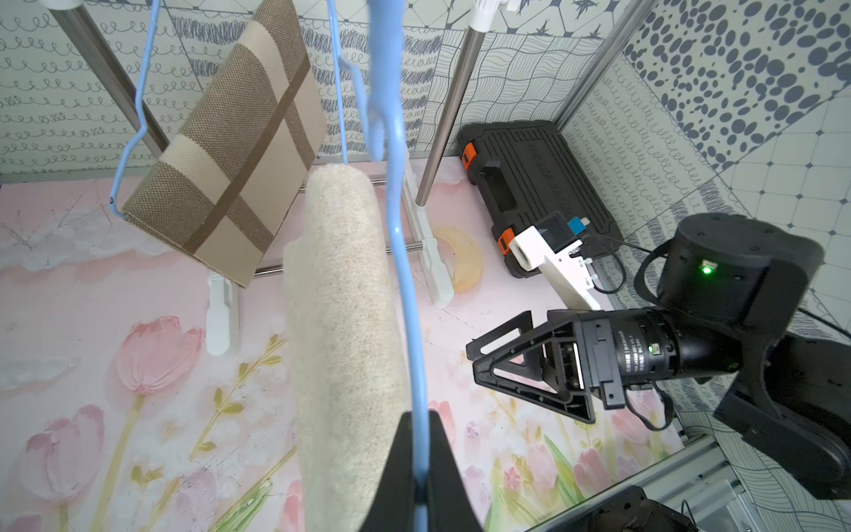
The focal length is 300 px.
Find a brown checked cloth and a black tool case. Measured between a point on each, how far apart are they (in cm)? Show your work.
Brown checked cloth: at (214, 196), depth ≈ 32.4 cm
Black tool case: at (524, 170), depth ≈ 69.2 cm
Difference across the image ≈ 48.4 cm
Depth difference = 69.2 − 32.4 = 36.8 cm
Straight-line distance = √(difference across the image² + depth difference²) = √(48.4² + 36.8²) = 60.8 cm
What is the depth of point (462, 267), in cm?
63.4
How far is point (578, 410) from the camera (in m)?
0.201
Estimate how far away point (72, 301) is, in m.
0.460
